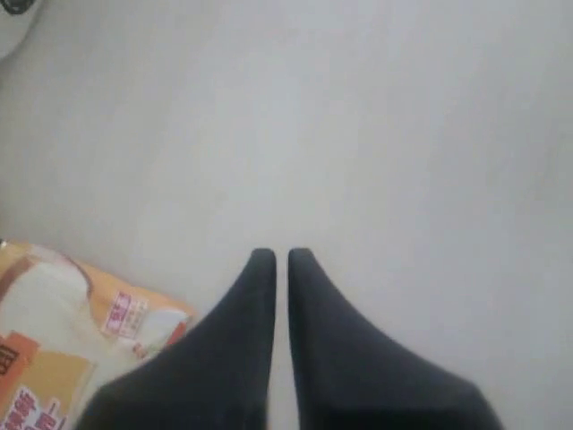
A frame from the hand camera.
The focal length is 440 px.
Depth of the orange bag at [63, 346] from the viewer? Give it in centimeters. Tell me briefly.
Approximately 23.3 cm.
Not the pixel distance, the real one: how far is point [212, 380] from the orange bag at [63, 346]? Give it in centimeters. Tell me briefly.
It's about 20.7 cm.
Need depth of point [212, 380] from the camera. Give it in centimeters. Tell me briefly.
Point [212, 380] sits about 6.2 cm away.
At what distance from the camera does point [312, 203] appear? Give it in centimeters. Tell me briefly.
I'd say 30.4 cm.
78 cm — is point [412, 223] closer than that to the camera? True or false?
True.
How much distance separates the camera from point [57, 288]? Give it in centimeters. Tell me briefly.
The camera is 24.2 cm from point [57, 288].
